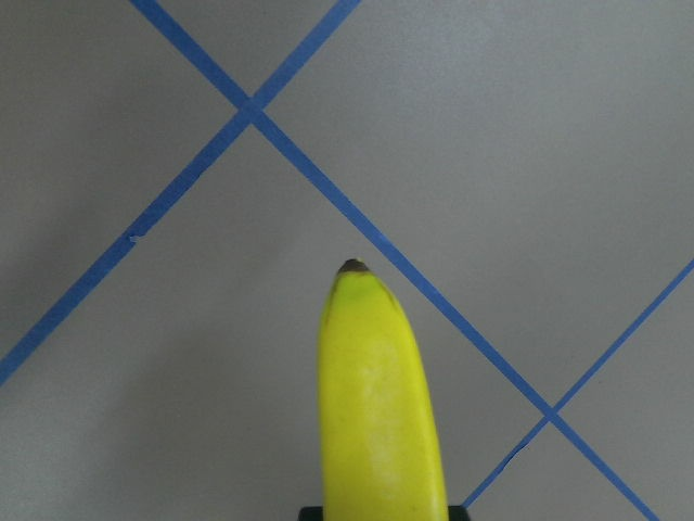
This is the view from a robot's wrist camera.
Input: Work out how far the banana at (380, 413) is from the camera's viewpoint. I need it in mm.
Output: 143
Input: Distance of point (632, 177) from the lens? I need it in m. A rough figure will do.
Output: 0.42
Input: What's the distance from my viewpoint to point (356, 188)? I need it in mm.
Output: 343
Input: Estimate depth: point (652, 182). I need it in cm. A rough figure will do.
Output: 43
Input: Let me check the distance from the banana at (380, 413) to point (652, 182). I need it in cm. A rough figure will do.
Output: 40
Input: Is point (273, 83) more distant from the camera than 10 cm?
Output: yes
